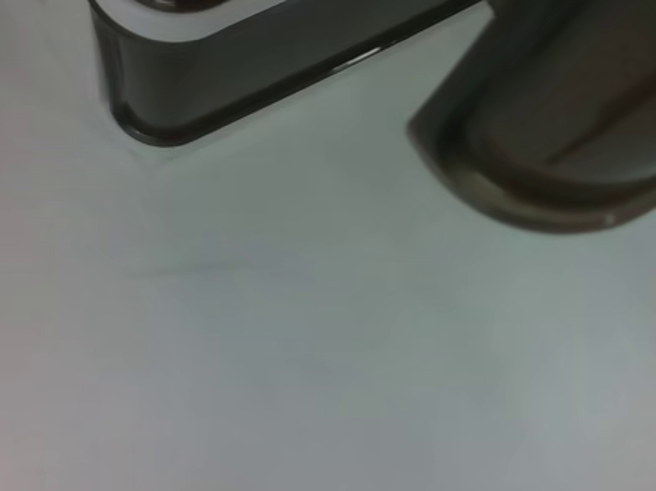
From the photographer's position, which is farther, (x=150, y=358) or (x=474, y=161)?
(x=150, y=358)

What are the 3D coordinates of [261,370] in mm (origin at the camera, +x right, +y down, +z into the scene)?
(-22, 41, 295)

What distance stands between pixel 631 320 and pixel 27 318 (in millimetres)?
198

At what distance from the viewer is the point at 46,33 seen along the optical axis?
11.43 inches

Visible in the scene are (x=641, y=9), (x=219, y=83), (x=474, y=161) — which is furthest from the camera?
(x=219, y=83)

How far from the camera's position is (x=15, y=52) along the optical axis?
0.291 meters

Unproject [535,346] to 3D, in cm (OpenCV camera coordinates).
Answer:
(6.9, 3.4, 30.3)

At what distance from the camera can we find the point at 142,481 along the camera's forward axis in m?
0.290

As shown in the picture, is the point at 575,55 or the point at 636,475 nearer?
the point at 575,55

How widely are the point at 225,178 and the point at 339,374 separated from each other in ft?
0.244

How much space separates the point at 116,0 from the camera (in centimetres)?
19.2

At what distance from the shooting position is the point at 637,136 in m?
0.082

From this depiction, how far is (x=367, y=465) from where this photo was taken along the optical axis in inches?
11.69

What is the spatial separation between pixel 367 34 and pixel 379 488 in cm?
14.6

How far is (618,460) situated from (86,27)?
215 millimetres

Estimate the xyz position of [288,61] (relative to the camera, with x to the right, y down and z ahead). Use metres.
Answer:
(-0.012, -0.055, 0.270)

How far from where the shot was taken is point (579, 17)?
0.224 feet

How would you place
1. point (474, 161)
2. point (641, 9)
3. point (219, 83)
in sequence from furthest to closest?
point (219, 83) → point (474, 161) → point (641, 9)

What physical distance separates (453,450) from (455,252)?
0.065m

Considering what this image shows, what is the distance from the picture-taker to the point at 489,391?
301 mm

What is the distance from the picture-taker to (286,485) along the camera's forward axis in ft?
0.965

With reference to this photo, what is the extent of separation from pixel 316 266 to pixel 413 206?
3.8 centimetres

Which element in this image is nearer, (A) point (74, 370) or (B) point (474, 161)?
(B) point (474, 161)
